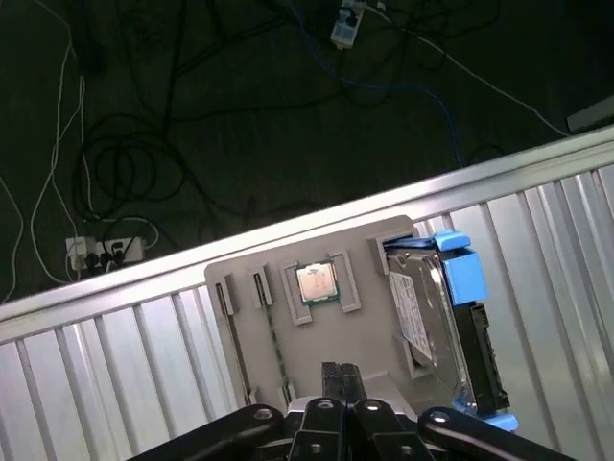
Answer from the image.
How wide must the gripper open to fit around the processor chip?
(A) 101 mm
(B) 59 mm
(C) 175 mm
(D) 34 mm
(D)

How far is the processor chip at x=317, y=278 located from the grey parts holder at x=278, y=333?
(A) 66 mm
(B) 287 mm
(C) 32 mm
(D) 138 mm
(A)

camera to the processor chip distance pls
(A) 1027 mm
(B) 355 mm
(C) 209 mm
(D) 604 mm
(B)

